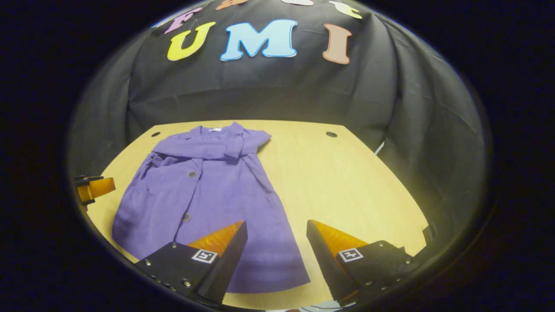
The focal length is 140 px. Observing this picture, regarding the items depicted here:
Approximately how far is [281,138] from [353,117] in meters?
0.44

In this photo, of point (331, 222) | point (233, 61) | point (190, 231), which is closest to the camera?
point (190, 231)

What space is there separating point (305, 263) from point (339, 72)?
2.551ft

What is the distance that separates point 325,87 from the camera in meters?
0.55

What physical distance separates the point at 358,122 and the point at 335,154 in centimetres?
38.3

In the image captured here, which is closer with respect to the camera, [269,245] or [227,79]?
[269,245]

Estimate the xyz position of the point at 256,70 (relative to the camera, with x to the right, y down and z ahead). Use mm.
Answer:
(-96, -450, 494)

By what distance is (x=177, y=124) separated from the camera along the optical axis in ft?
1.99

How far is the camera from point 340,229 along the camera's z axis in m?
0.20

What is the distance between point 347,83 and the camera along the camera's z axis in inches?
20.77

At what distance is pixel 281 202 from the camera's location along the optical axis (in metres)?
0.25

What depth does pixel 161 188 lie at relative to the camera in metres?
0.21

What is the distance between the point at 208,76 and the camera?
1.620ft

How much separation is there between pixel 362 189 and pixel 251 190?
0.26 m

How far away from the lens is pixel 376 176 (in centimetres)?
33.4

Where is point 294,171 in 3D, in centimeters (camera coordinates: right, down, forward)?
(3.9, 3.1, 33.7)

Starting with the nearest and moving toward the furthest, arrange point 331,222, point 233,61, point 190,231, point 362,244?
point 362,244 → point 190,231 → point 331,222 → point 233,61

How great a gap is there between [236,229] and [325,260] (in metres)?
0.09

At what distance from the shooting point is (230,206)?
0.23 metres

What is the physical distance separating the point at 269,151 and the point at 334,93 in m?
0.48

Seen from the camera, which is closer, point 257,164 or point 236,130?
point 257,164

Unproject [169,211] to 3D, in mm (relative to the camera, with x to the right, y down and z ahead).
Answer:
(-197, 106, 180)

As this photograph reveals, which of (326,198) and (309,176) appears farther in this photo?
(309,176)
